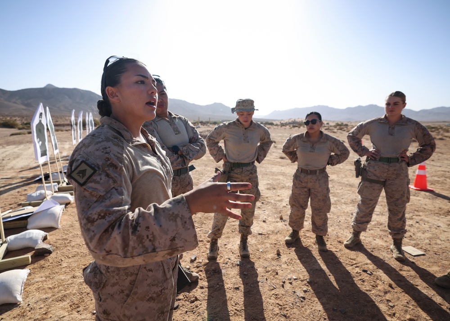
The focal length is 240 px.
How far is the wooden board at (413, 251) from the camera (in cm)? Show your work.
Opposite edges: (402, 247), (425, 254)
True span: about 40.1 cm
Apparent span = sqrt((425 - 402)^2 + (254 - 247)^2) = 24 px
Depth = focal length * true span / apparent span = 240 * 40.1 / 24 = 401.0 cm
